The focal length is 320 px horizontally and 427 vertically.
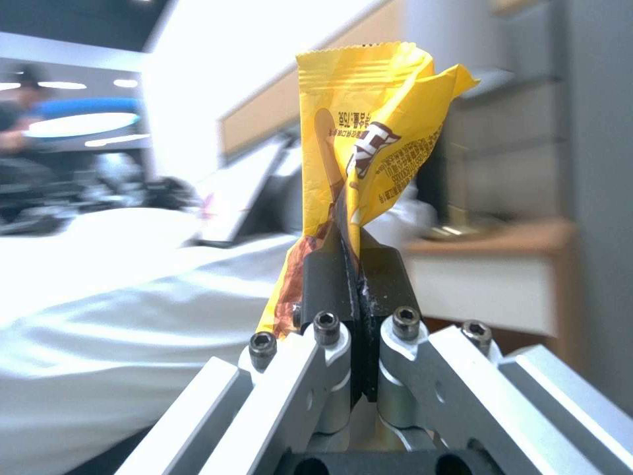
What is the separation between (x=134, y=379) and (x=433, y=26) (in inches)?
33.68

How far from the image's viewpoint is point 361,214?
0.130 m

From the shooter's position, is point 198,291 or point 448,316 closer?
point 198,291

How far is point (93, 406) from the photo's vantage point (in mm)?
477

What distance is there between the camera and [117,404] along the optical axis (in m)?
0.500

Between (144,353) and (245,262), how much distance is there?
0.214 metres

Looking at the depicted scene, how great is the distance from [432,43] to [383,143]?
79.7 cm

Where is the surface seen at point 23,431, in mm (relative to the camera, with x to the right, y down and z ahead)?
(-395, 196, 427)

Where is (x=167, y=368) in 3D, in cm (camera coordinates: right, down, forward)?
(-25.9, 16.9, 54.8)

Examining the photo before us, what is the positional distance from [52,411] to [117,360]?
0.087 meters

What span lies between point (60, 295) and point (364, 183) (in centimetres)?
54.0

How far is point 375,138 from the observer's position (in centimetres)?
11.9

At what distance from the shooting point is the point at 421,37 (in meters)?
0.791

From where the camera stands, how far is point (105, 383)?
48.5cm

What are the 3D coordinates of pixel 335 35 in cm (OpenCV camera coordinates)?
(7.3, -61.0, 129.4)

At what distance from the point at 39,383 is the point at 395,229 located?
78.3 cm

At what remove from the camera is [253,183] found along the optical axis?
0.861m

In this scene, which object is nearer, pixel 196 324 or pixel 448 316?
pixel 196 324

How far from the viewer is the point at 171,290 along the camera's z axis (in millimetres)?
554

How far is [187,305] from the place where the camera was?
1.877ft
